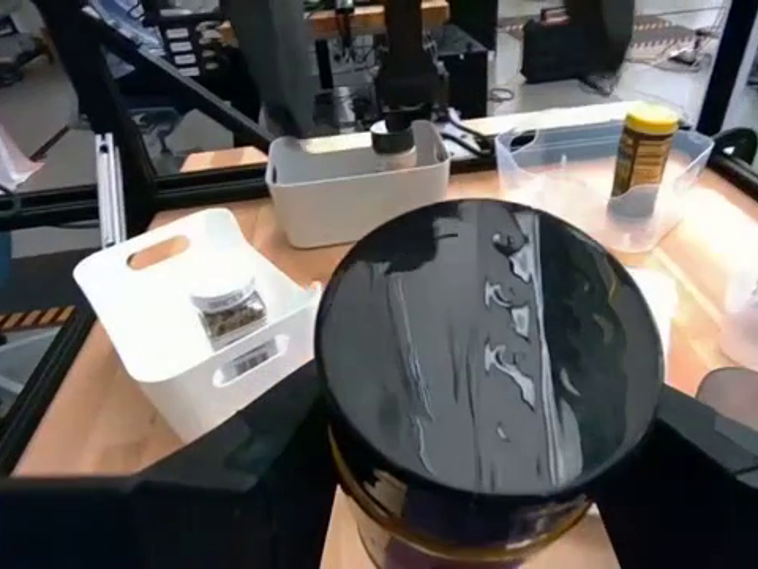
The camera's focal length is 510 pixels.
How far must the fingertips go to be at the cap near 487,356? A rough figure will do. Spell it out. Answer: five centimetres
